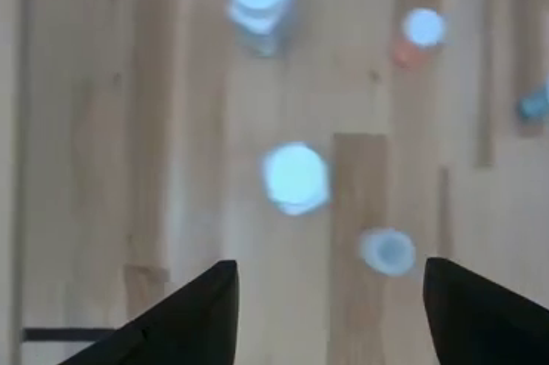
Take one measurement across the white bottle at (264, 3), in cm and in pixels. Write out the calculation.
Real size ~ 4.6 cm
Opposite edges: (228, 2), (293, 5)
Size in the image = sqrt((293 - 228)**2 + (5 - 2)**2) = 65 px
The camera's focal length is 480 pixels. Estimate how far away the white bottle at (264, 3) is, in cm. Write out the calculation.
Depth = focal length * real size / size in the image = 480 * 4.6 / 65 = 34.0 cm
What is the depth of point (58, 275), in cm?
40.2
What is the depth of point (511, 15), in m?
0.404
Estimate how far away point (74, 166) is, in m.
0.404
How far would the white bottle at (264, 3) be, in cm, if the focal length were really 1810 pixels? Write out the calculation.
Depth = focal length * real size / size in the image = 1810 * 4.6 / 65 = 128.1 cm
